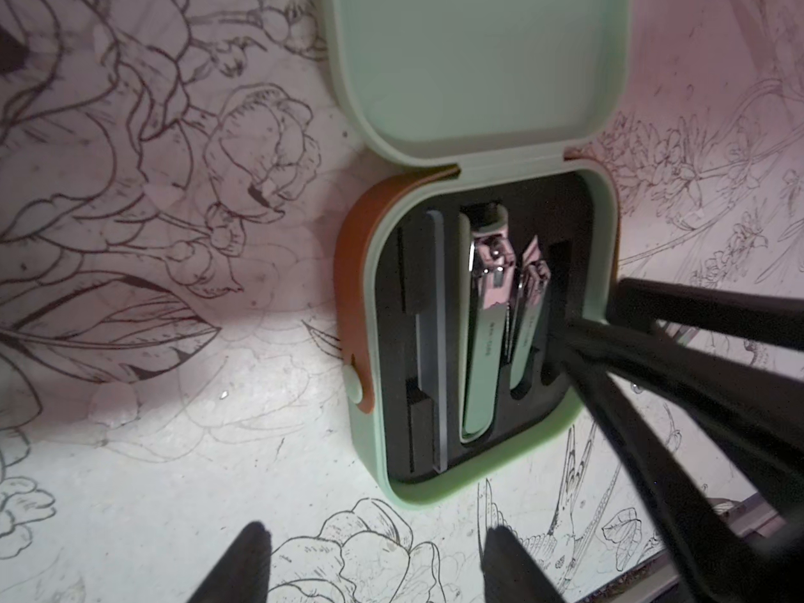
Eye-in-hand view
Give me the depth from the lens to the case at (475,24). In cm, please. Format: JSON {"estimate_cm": 12.7}
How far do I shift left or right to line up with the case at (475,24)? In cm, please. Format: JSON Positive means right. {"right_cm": 2.8}
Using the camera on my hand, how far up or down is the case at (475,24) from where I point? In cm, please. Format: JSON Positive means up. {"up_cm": 10.1}
